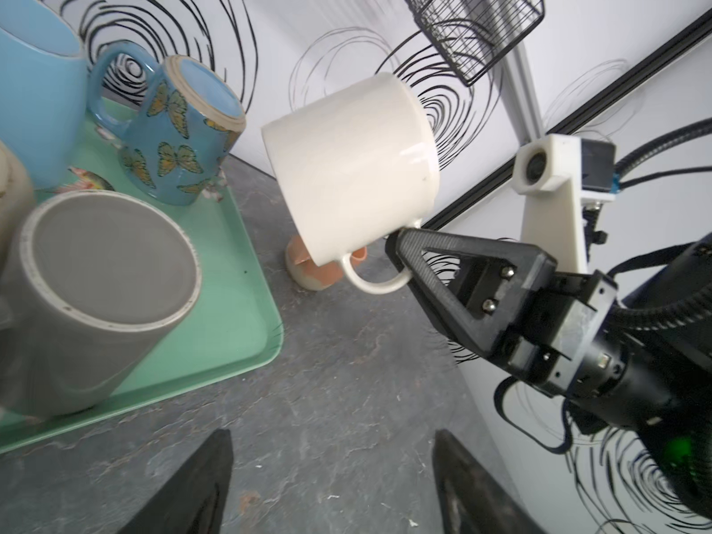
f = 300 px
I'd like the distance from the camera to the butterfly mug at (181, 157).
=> 28.0 centimeters
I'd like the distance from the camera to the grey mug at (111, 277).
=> 12.7 centimeters
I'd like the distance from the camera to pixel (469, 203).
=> 87.2 centimeters
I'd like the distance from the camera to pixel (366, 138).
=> 14.8 centimeters
